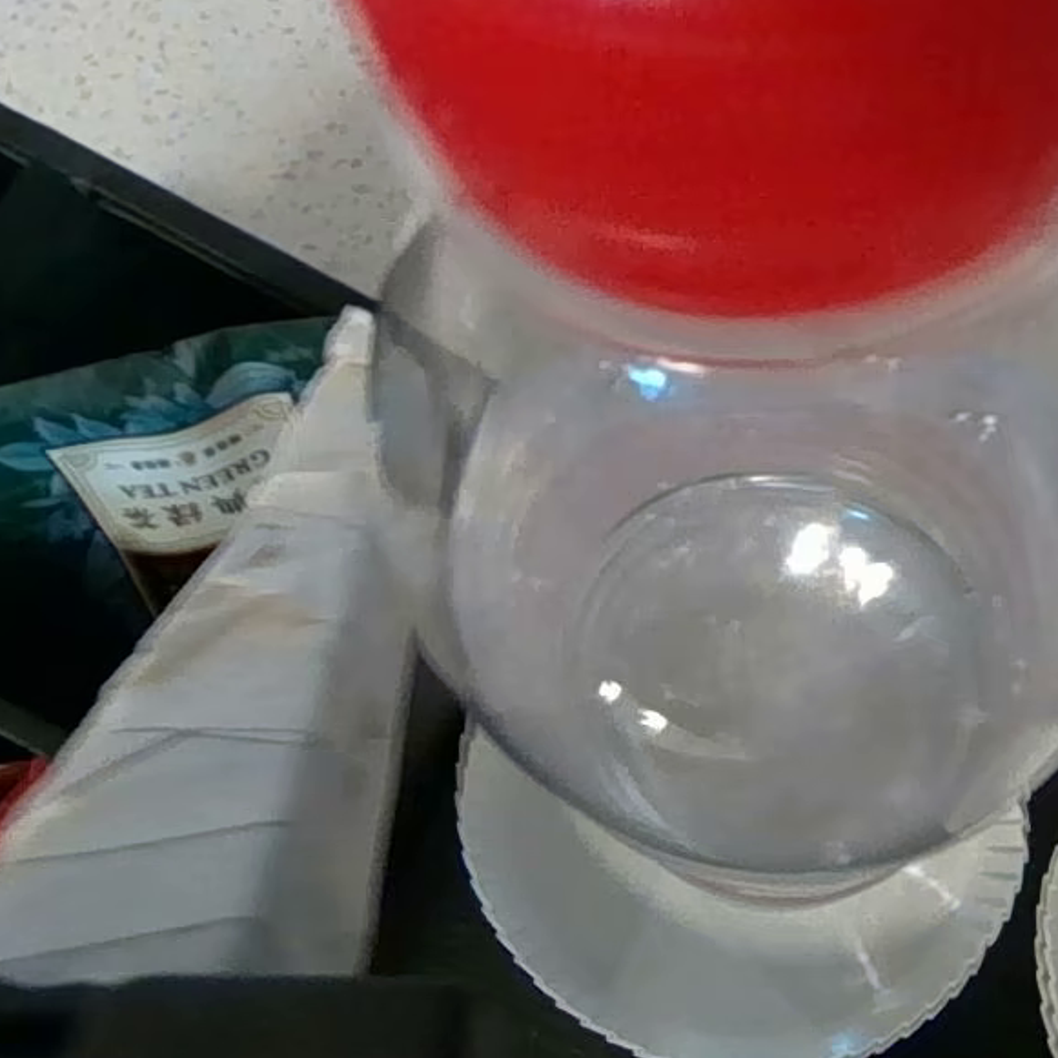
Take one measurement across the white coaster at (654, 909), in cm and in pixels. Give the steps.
True size ≈ 9.0 cm
Edges: (473, 883), (983, 959)
Apparent size = sqrt((983 - 473)^2 + (959 - 883)^2) = 516 px
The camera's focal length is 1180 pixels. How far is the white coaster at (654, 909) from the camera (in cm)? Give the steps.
Distance = focal length * true size / apparent size = 1180 * 9.0 / 516 = 20.6 cm
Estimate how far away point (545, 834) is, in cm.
21.4
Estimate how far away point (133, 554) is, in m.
0.195
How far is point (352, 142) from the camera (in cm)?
30.4
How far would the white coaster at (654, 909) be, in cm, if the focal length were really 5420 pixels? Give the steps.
Distance = focal length * true size / apparent size = 5420 * 9.0 / 516 = 94.5 cm
